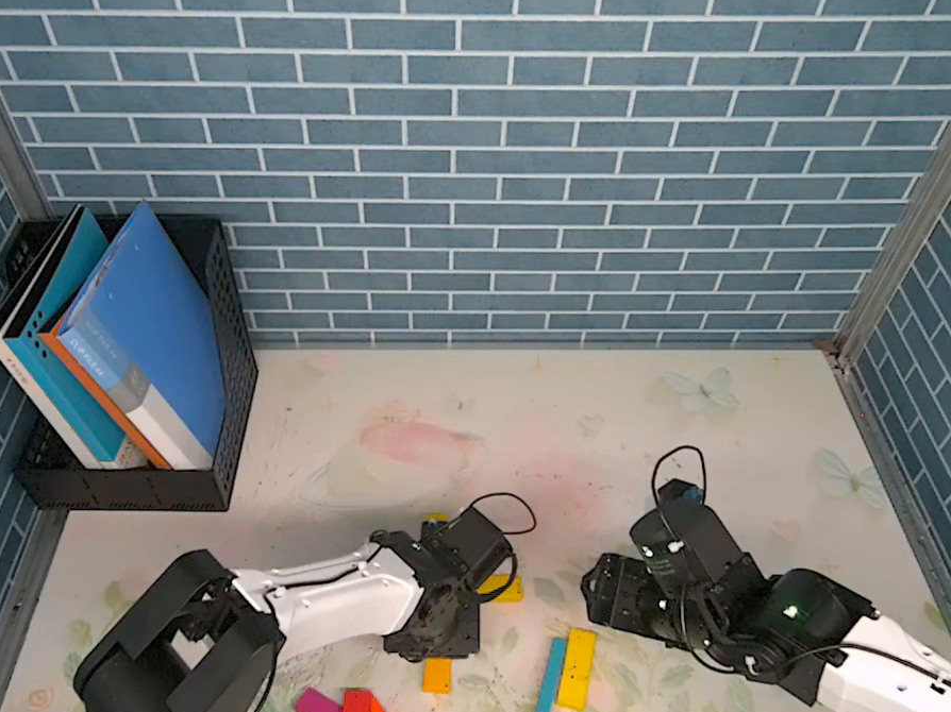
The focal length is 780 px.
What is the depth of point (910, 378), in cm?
113.2
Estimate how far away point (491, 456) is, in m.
1.11
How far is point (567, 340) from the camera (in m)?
1.27
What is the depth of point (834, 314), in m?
1.24
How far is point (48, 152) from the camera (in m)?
1.01
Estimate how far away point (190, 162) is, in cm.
102.3
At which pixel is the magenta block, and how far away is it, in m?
(312, 707), 0.872 m
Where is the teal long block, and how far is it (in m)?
(554, 666), 0.877 m
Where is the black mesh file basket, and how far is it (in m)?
(50, 468), 1.053 m
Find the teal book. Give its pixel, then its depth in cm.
(17, 335), 81.5 cm
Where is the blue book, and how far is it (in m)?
(147, 318), 0.981 m
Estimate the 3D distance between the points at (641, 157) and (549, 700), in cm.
68.4
